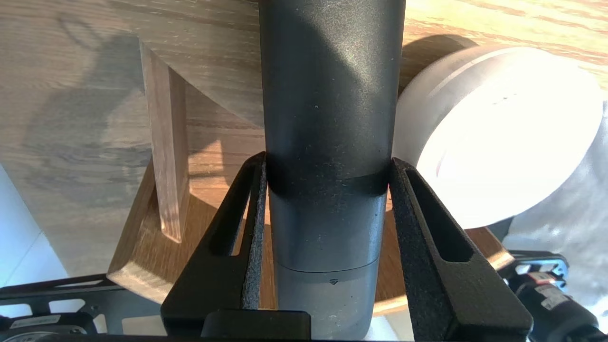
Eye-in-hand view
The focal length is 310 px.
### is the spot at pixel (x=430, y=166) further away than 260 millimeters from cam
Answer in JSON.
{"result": false}

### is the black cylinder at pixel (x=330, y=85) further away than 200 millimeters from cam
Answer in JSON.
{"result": false}

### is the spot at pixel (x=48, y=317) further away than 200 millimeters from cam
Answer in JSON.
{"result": true}

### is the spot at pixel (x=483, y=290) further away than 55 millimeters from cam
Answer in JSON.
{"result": true}

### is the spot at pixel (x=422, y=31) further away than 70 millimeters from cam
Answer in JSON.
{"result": true}

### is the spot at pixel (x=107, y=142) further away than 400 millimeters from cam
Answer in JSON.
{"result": true}

